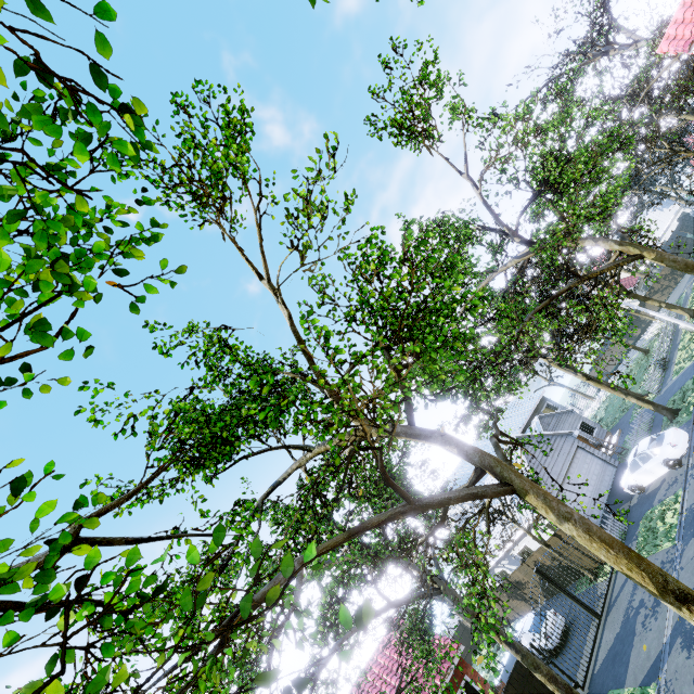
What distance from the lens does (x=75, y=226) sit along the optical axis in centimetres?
251

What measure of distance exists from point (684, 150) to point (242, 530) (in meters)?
39.1

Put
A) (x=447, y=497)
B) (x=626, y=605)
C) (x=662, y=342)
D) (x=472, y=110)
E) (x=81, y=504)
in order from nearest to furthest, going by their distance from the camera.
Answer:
(x=81, y=504) → (x=447, y=497) → (x=472, y=110) → (x=626, y=605) → (x=662, y=342)

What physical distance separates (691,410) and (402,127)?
70.0 ft

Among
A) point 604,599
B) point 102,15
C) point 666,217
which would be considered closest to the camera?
point 102,15

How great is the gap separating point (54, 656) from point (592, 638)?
20956 mm

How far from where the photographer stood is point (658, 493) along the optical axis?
1712cm

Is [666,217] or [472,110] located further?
[666,217]

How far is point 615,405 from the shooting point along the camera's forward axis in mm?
36219

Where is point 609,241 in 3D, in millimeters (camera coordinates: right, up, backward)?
(10390, 4178, -13711)

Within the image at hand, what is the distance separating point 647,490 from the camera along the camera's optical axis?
1834cm

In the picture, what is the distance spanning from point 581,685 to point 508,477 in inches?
543

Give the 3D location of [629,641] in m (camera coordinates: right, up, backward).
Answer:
(10.47, -10.91, -12.86)

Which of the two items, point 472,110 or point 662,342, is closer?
point 472,110

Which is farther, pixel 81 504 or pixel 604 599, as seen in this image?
pixel 604 599

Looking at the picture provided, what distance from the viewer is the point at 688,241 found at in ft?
157

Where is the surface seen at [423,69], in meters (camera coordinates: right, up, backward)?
(2.81, 10.19, -12.76)

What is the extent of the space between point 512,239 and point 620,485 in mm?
16963

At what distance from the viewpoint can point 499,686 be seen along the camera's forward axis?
1662 centimetres

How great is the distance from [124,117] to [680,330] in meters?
40.8

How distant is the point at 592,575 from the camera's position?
650 inches

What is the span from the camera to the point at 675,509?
1520cm

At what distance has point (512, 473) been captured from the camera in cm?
709
